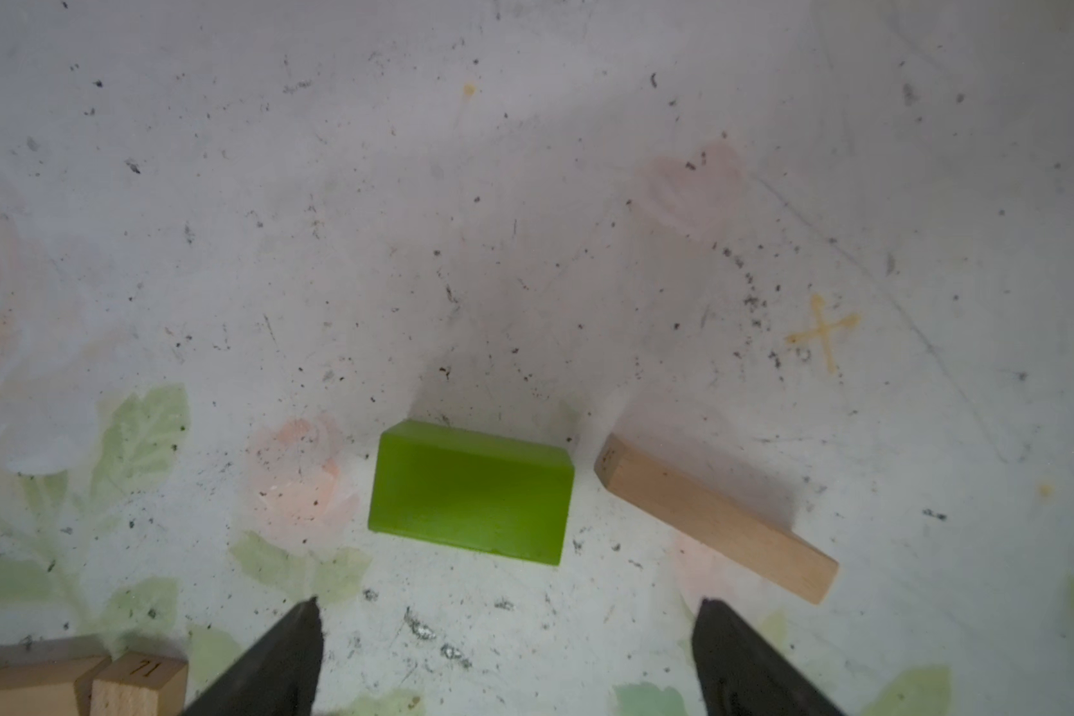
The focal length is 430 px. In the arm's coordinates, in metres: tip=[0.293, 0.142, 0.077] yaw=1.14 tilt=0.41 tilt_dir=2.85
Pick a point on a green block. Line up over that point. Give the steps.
Green block: pixel (471, 492)
Going straight down, the gripper lands at: (512, 543)
Gap right in the image ≈ -0.013 m
Gap up in the image ≈ 0.014 m
Image right, in the arm's axes = (cos(yaw), sin(yaw)) = (cos(1.14), sin(1.14)) = (0.418, 0.909)
Image up, in the arm's axes = (-sin(yaw), cos(yaw)) = (-0.909, 0.418)
Move = gap right × image right + gap up × image up = -0.013 × (0.418, 0.909) + 0.014 × (-0.909, 0.418) = (-0.018, -0.006) m
Target = tip + move = (0.293, 0.142) + (-0.018, -0.006) = (0.275, 0.136) m
Length of the move = √((-0.018)² + (-0.006)²) = 0.019 m
Lined up before moving (within 0.02 m)? 0.019 < 0.02, so yes
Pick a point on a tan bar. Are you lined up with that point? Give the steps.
Tan bar: pixel (715, 518)
Going straight down, the gripper lands at: (512, 543)
Gap right in the image ≈ 0.063 m
Gap up in the image ≈ 0.006 m
Image right, in the arm's axes = (cos(yaw), sin(yaw)) = (cos(1.14), sin(1.14)) = (0.418, 0.909)
Image up, in the arm's axes = (-sin(yaw), cos(yaw)) = (-0.909, 0.418)
Move = gap right × image right + gap up × image up = 0.063 × (0.418, 0.909) + 0.006 × (-0.909, 0.418) = (0.021, 0.060) m
Target = tip + move = (0.293, 0.142) + (0.021, 0.060) = (0.314, 0.202) m
Length of the move = √(0.021² + 0.060²) = 0.064 m
Lined up (within 0.02 m)? 0.064 ≥ 0.02, so no
